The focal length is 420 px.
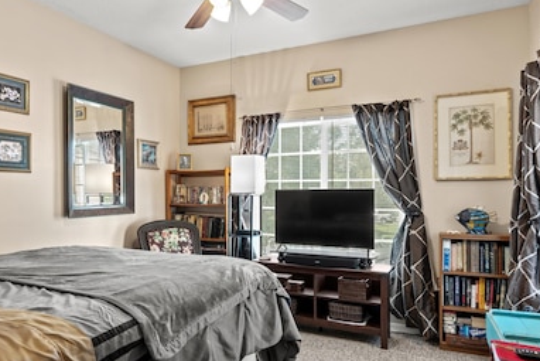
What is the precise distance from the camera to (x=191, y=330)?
1547 mm

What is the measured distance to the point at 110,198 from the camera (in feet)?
12.4

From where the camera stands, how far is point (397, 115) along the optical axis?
393 centimetres

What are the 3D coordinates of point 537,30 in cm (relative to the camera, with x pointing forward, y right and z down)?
(335, 192, -108)

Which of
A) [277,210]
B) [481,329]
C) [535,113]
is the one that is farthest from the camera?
[277,210]

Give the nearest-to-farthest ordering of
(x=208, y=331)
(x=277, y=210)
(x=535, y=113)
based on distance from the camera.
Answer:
(x=208, y=331) → (x=535, y=113) → (x=277, y=210)

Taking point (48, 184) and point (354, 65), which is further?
point (354, 65)

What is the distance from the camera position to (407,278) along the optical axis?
150 inches

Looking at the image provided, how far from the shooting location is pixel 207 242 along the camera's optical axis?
4.43 meters

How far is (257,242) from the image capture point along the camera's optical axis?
14.8 ft

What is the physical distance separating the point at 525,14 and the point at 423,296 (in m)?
2.41

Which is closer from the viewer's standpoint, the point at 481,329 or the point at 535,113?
the point at 535,113

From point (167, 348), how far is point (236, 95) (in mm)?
3564

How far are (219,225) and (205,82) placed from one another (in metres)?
1.66

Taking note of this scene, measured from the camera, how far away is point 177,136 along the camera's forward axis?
482 centimetres

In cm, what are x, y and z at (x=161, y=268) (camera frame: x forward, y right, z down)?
(197, -53, 43)

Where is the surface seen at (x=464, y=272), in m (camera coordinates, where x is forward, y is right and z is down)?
(3.49, 1.52, 0.74)

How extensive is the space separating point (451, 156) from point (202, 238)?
8.15ft

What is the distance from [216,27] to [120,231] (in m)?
2.10

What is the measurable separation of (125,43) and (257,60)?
1377mm

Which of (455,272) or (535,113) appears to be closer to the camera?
(535,113)

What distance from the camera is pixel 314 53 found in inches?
170

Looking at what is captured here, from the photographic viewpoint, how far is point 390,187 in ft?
12.9
